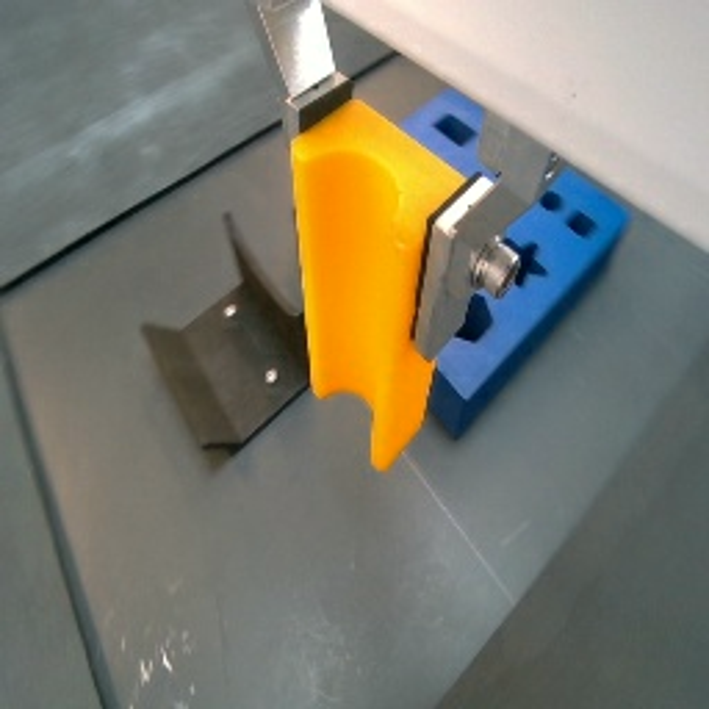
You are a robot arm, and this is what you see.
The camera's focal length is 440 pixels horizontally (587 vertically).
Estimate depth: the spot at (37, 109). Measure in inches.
Around 18.6 inches.
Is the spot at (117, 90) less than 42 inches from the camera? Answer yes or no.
yes
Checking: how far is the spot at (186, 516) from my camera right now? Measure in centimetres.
34.5 centimetres from the camera.
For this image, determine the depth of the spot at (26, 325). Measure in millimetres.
I'd say 445 millimetres.
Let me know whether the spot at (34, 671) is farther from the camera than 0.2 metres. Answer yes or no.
yes
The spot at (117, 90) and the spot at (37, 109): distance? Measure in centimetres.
Roughly 8.4 centimetres.
